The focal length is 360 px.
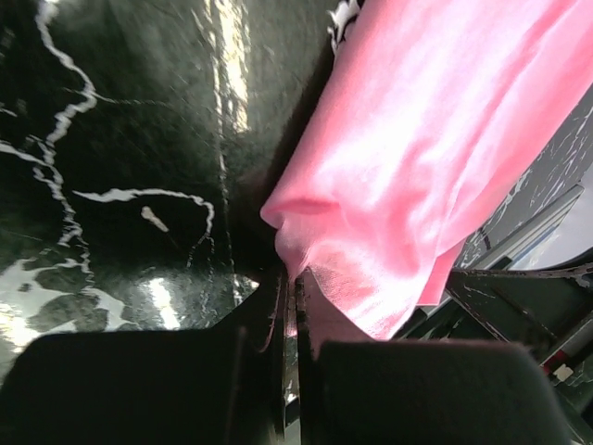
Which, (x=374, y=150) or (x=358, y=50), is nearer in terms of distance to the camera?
(x=358, y=50)

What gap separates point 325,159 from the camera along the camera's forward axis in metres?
0.125

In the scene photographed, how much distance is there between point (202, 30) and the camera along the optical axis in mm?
79

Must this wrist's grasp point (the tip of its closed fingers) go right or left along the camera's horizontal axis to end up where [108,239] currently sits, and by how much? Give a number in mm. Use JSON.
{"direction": "left", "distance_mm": 48}

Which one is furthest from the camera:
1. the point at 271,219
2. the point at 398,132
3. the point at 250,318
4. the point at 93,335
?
the point at 398,132

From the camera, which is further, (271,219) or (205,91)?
(271,219)

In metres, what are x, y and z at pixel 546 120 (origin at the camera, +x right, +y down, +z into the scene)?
(0.163, -0.069, 0.235)

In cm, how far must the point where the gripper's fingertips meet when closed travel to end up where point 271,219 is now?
3.1

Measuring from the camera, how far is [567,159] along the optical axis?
14.40 inches

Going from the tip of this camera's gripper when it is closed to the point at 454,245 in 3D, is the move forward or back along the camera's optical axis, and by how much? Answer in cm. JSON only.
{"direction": "forward", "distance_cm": 10.3}

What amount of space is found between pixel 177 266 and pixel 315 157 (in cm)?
5.7

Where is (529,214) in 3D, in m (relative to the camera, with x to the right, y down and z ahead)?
(0.260, -0.013, 0.402)

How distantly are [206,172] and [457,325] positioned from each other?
37.6cm

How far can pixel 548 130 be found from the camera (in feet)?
0.788

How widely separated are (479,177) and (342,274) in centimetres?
11.9

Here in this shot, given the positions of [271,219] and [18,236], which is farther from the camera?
[271,219]

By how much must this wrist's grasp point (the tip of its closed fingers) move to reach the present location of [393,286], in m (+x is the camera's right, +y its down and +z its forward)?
(0.052, 0.013, 0.042)

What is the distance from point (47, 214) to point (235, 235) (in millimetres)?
56

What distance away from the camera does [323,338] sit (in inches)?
2.85

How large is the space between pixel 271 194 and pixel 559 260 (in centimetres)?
67.8

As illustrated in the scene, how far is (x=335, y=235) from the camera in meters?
0.150

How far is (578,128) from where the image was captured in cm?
32.6

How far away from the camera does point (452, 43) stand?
138 millimetres

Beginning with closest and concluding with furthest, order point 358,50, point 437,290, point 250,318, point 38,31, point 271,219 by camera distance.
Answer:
1. point 38,31
2. point 250,318
3. point 358,50
4. point 271,219
5. point 437,290

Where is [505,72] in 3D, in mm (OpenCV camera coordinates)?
(101, -75, 174)

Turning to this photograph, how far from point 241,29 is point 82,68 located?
0.036 meters

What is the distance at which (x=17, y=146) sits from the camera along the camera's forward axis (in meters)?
0.070
